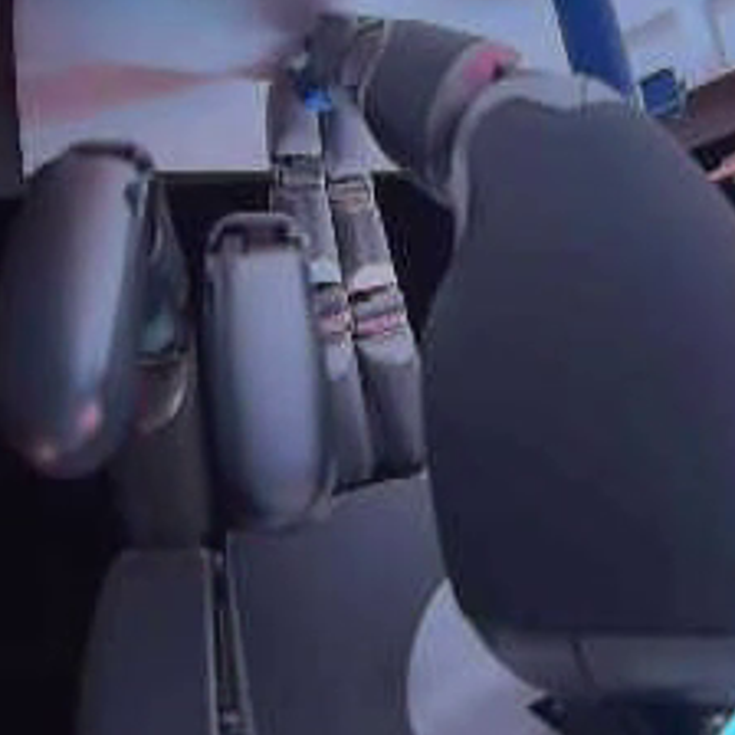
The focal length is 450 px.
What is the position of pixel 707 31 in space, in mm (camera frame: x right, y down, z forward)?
(161, -120, 137)

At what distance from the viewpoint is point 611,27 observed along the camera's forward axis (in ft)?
0.265

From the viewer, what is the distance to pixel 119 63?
0.100 metres

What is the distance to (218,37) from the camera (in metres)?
0.101

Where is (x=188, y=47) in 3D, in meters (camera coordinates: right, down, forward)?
(-0.052, -0.066, 0.102)

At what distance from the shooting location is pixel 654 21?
0.132 metres

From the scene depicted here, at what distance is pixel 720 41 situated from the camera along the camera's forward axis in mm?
142

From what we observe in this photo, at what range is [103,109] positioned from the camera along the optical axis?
0.392 feet

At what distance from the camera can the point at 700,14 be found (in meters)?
0.126

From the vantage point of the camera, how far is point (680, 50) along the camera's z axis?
0.509 ft

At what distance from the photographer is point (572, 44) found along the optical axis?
0.284ft

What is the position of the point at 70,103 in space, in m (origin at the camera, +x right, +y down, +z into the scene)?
(-0.095, -0.057, 0.110)
